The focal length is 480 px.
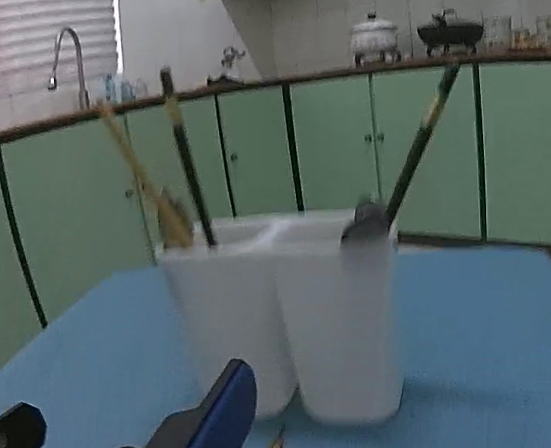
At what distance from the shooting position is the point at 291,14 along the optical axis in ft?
9.074

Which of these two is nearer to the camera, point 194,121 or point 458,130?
point 458,130

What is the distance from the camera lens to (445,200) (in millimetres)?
1844

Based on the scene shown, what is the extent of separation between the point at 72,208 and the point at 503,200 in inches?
61.89

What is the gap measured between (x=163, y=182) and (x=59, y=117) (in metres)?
0.481

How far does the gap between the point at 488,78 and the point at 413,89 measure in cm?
31.9

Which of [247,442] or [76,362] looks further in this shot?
[76,362]

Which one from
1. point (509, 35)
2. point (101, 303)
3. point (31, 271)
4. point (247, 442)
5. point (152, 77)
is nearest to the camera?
point (247, 442)

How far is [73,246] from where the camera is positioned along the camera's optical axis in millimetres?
1524

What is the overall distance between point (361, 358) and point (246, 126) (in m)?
1.902

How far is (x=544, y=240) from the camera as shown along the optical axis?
1.586 metres

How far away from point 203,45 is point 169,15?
0.272 m

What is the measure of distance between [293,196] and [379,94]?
69.3cm

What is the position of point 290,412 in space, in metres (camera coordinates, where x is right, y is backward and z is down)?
(0.005, -0.311, 0.129)

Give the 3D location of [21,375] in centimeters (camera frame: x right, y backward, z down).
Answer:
(-27.4, -42.3, 14.7)

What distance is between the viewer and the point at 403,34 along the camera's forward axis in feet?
7.545

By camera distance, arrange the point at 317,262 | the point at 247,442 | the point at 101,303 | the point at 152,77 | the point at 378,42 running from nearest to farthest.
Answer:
the point at 317,262 < the point at 247,442 < the point at 101,303 < the point at 378,42 < the point at 152,77

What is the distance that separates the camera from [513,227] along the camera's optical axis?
1.664 m

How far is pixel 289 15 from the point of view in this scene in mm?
2780

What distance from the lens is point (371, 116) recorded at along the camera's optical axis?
6.442 ft

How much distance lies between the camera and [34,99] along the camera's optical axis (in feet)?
6.088

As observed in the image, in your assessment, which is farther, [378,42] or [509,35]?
[378,42]

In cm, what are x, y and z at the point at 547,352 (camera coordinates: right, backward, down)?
(19.9, -30.3, 9.8)
